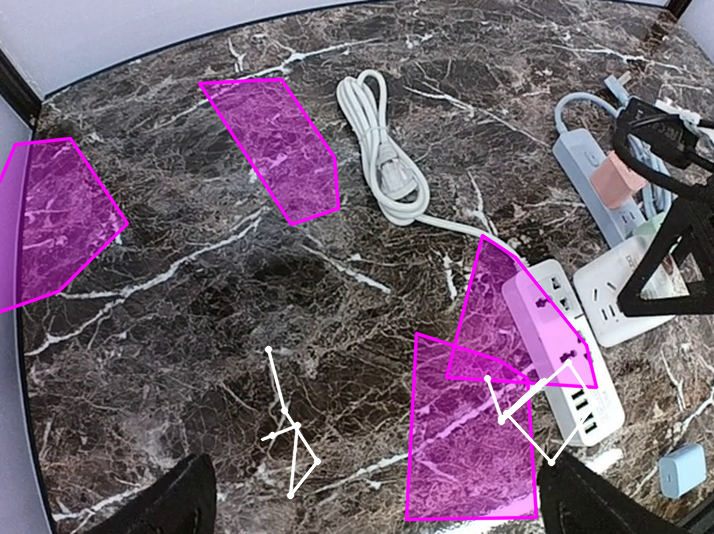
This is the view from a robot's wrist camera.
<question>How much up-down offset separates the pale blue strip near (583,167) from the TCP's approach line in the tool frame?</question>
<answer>1.0 inches up</answer>
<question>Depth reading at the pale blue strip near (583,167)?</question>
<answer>about 14.5 inches</answer>
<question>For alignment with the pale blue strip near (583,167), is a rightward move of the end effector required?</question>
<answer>yes</answer>
